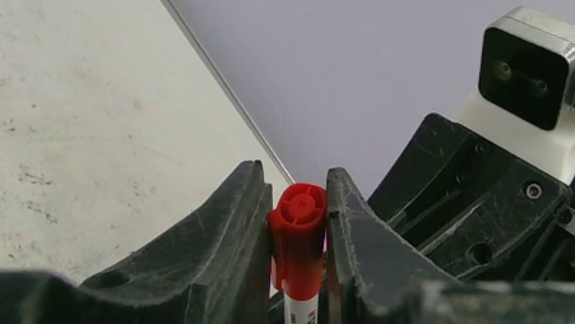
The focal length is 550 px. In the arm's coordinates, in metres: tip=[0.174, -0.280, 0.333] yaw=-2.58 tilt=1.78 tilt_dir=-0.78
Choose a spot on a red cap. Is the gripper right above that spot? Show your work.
Red cap: at (297, 216)
Spot straight below the gripper: below the image
Gap right in the image ~ -0.005 m
Gap up in the image ~ -0.023 m (measured parallel to the ground, though from here the point appears above the landing spot)
Image right, in the arm's axes = (cos(yaw), sin(yaw)) = (cos(-2.58), sin(-2.58)) = (-0.846, -0.533)
Image up, in the arm's axes = (-sin(yaw), cos(yaw)) = (0.533, -0.846)
Move = gap right * image right + gap up * image up = -0.005 * (-0.846, -0.533) + (-0.023) * (0.533, -0.846) = (-0.008, 0.022) m
Goal = tip + move = (0.174, -0.280) + (-0.008, 0.022) = (0.166, -0.258) m
Distance to move = sqrt((-0.008)**2 + 0.022**2) = 0.023 m
Lined up (within 0.02 m)? 0.023 >= 0.02, so no
